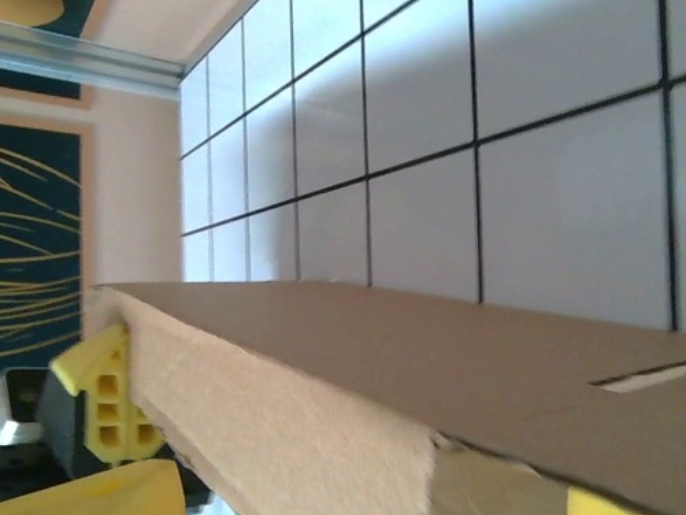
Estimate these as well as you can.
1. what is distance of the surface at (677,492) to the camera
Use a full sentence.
The camera is separated from the surface at (677,492) by 0.071 metres.
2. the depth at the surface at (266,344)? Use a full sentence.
Relative to the camera, the surface at (266,344) sits at a depth of 0.163 metres.
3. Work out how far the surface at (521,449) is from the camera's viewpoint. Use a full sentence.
The surface at (521,449) appears at a camera distance of 0.086 metres.
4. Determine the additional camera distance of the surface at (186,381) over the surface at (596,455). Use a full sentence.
The depth gap between the surface at (596,455) and the farther surface at (186,381) is 0.110 metres.
